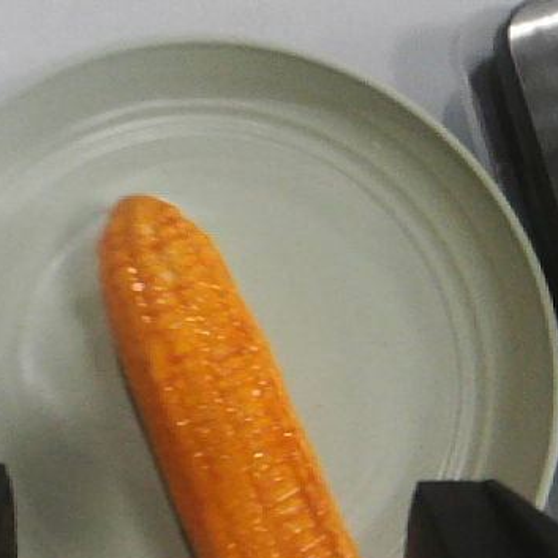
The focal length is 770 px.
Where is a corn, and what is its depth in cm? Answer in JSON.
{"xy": [274, 549], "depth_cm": 18.8}
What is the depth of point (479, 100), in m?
0.262
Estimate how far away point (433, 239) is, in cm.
25.1
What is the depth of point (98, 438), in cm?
22.5
